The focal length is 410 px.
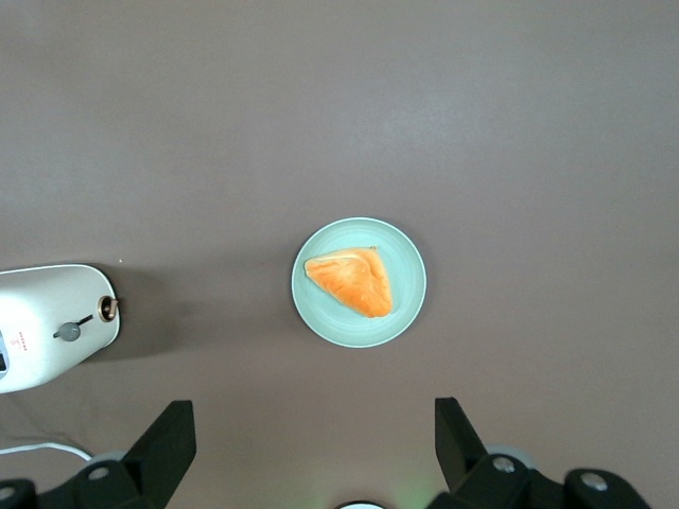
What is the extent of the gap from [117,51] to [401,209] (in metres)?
0.466

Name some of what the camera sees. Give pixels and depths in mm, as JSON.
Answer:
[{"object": "button", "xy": [67, 331], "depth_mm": 494}, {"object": "toaster", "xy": [42, 318], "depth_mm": 485}]

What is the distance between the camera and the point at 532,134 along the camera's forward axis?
59.2 cm

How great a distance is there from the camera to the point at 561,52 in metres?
0.573

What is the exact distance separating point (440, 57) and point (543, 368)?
50.5 cm

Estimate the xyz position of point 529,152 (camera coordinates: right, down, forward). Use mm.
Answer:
(273, -152, 597)

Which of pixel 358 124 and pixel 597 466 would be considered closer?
pixel 358 124

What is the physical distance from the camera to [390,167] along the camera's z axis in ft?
1.972

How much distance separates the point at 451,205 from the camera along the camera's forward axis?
611 millimetres

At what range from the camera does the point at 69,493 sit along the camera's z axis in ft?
0.288

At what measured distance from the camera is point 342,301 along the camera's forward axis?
0.603 metres

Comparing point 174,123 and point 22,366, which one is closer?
point 22,366

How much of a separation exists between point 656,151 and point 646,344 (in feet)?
0.991

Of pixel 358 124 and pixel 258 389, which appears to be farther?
pixel 258 389

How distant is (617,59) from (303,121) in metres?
0.455

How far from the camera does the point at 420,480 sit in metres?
0.693

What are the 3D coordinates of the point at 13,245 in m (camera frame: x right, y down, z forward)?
(-0.510, -0.015, 0.623)

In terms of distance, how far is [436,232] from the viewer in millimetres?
618
